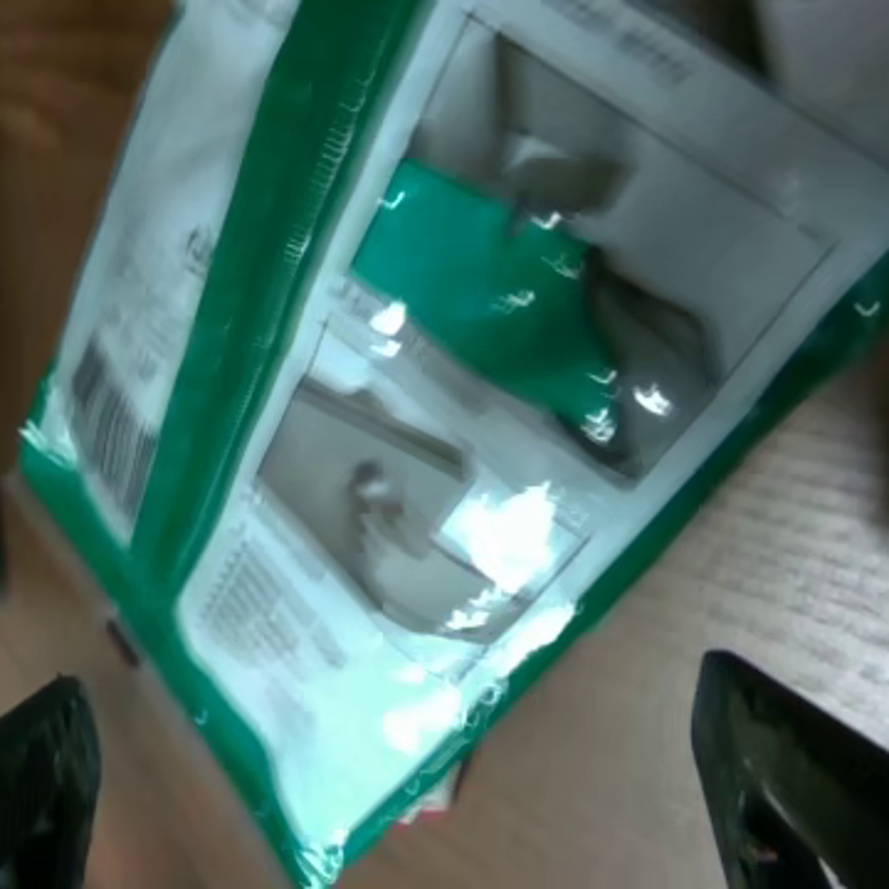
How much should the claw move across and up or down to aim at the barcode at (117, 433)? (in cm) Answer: 5 left / 0 up
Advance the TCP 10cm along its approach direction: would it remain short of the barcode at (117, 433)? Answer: No.
